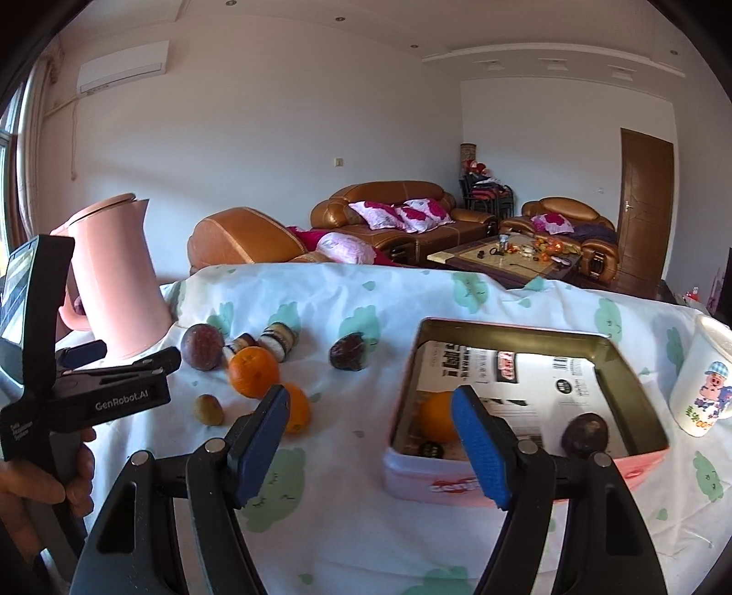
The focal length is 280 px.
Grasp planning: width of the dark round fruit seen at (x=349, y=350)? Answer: 1.3 inches.
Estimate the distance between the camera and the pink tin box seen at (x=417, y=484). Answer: 5.3 inches.
